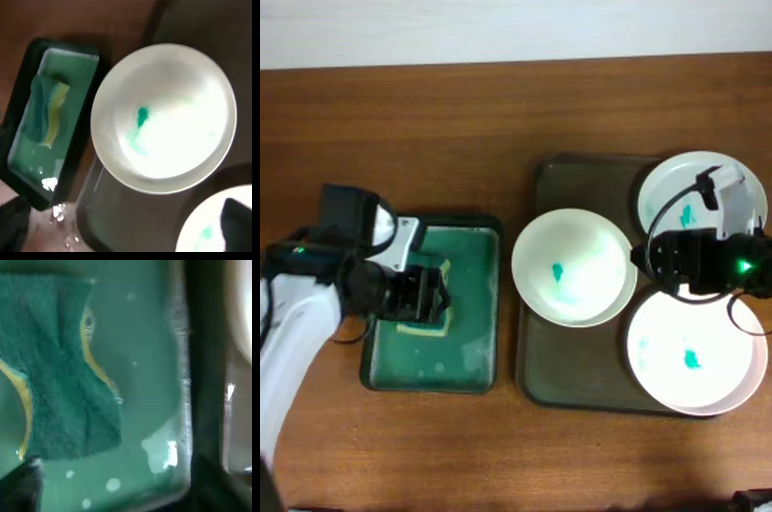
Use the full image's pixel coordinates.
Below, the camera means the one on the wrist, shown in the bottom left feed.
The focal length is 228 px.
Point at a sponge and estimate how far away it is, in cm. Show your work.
Position in the image: (51, 380)
Edges: (25, 275), (75, 457)
Span in pixels = √((75 − 25)² + (457 − 275)²) = 189 px
Real span ≈ 12.0 cm
Depth = focal length × real span ÷ span in pixels = 228 × 12.0 ÷ 189 = 14.5 cm
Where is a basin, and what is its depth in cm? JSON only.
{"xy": [162, 386], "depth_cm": 19.4}
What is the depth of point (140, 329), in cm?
17.8
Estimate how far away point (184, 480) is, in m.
0.22
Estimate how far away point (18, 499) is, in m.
0.07
